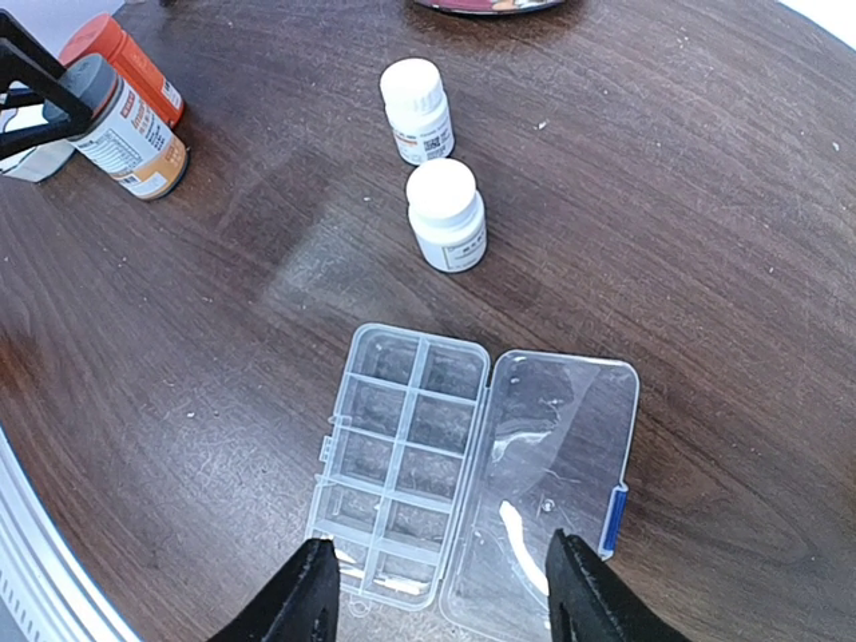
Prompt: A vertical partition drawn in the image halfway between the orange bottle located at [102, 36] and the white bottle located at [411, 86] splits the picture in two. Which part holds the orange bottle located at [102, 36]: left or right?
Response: left

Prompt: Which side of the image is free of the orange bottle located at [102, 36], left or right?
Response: right

